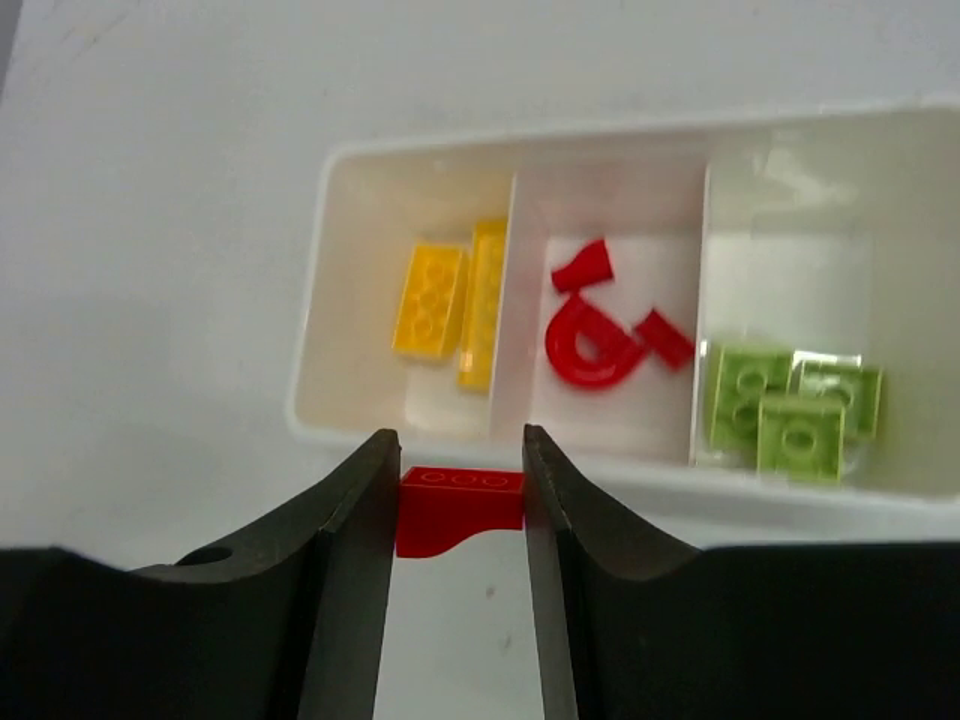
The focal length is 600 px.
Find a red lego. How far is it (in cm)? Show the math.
Pixel: (450, 510)
Edge pixels: (459, 544), (462, 470)
Span in pixels = sqrt((462 - 459)^2 + (544 - 470)^2) = 74 px
Physical span: about 1.7 cm
Depth = focal length * physical span / span in pixels = 600 * 1.7 / 74 = 13.8 cm
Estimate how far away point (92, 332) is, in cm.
45.8
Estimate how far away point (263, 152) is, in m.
0.43
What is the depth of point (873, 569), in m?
0.03
